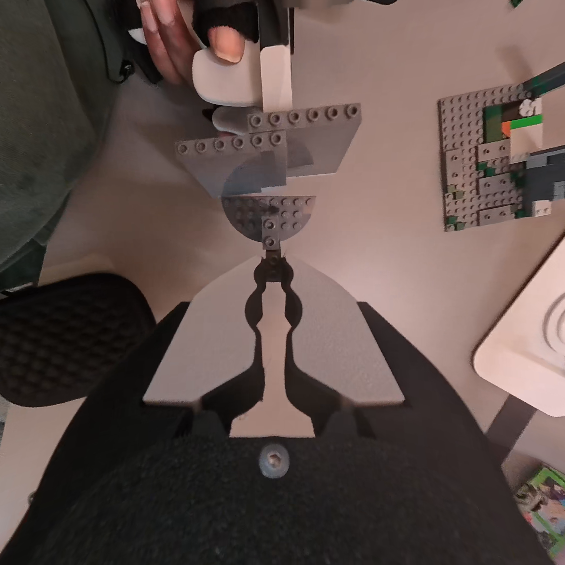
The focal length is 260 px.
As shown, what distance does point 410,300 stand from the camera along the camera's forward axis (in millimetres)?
304

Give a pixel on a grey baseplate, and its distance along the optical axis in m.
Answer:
[458, 139], 0.262 m

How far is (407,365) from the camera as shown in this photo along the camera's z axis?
7.4cm

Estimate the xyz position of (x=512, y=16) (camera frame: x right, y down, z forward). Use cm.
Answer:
(21.2, -24.6, 24.4)

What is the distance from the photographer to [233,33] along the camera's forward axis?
5.12 inches

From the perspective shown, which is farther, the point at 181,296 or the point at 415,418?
the point at 181,296

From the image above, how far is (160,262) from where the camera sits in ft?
0.897

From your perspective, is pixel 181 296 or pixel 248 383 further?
pixel 181 296

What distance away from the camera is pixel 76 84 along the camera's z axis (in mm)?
188

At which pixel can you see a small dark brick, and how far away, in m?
[272,266], 0.133 m

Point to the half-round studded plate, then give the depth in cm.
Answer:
(248, 215), 15.5 cm

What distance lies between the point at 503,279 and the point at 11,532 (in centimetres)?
69.4

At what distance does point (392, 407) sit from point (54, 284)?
328 mm

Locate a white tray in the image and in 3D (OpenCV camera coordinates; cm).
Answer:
(536, 345), at (30.0, 7.5, 32.4)

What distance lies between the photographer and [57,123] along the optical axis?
0.547 feet

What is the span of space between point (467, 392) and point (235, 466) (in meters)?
0.389

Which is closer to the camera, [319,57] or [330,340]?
[330,340]

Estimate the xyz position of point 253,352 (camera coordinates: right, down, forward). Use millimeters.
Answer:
(-9, 20, 76)

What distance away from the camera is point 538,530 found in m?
0.345

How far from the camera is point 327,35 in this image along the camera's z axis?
23.6cm
